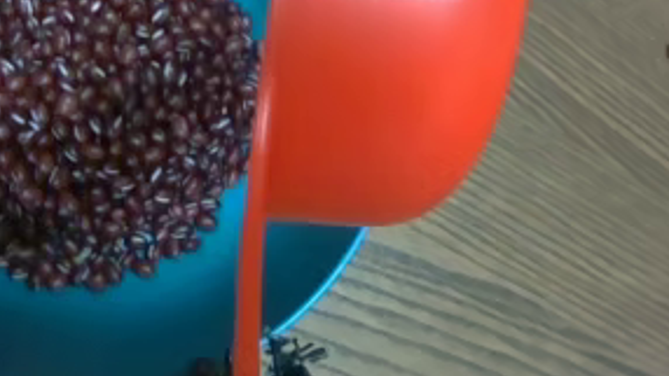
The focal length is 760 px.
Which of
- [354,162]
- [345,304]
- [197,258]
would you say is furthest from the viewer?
[345,304]

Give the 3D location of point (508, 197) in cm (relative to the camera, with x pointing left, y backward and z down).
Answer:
(-7.8, -35.2, 0.3)

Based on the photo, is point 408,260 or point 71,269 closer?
point 71,269

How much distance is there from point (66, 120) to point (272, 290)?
8.4cm

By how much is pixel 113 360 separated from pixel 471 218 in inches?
7.35

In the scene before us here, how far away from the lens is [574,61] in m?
0.371

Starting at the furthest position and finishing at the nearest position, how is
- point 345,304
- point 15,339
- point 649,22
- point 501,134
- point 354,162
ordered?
point 649,22
point 501,134
point 345,304
point 15,339
point 354,162

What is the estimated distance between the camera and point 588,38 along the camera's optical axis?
375 millimetres

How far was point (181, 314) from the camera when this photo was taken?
229 millimetres

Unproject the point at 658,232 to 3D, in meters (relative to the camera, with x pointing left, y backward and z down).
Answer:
(-0.154, -0.382, 0.020)

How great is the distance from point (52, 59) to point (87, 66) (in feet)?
0.036

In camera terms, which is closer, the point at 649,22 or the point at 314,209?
the point at 314,209

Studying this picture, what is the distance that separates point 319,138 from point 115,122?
0.153 meters

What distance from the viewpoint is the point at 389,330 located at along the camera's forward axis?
328 millimetres

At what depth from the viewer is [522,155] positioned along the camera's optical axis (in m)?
0.356

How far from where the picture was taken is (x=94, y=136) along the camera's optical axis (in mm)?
233

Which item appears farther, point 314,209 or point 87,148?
point 87,148

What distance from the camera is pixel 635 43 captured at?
1.262 feet

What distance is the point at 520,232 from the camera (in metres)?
0.354

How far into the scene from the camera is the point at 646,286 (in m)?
0.377

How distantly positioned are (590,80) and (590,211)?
0.206 ft

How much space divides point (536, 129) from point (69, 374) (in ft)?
0.801

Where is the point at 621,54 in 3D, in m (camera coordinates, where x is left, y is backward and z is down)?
(-0.140, -0.381, -0.066)
